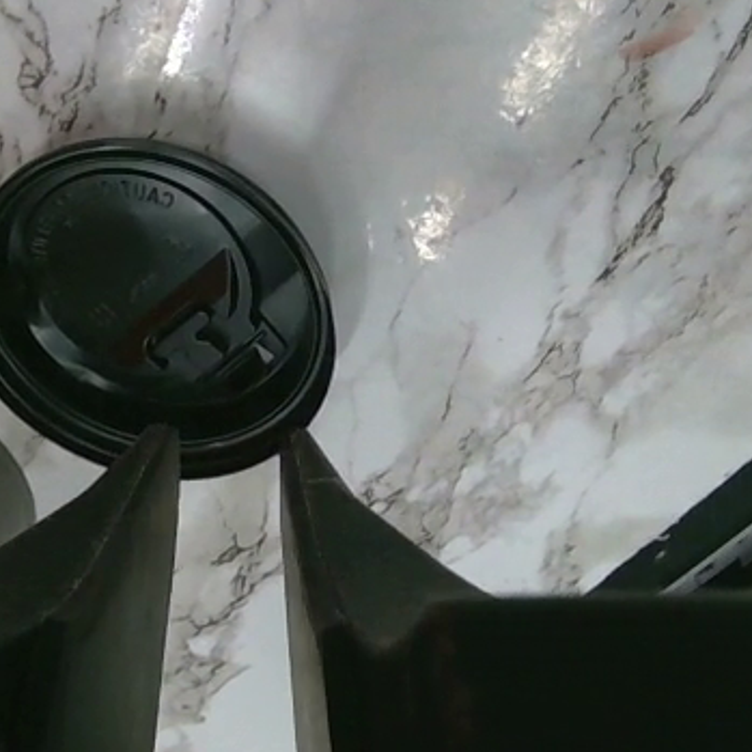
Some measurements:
1. The black lid located at <141, 304> — how far ahead of the fingertips along the approach axis? Reply in plain English.
Looks like 59 mm.
2. Lateral offset direction of the black lid located at <141, 304> relative to the TCP: left or right? Reply in plain English.
From what I can see, left.
